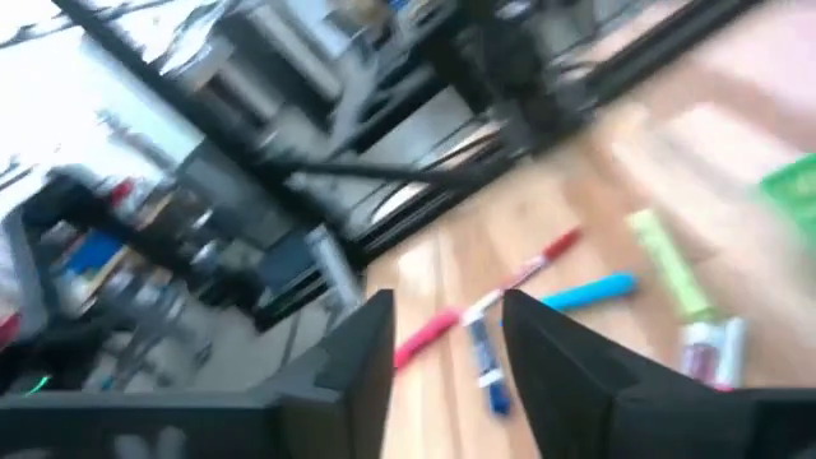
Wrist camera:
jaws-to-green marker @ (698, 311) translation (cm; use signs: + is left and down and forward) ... [-19.4, +10.0, +15.9]
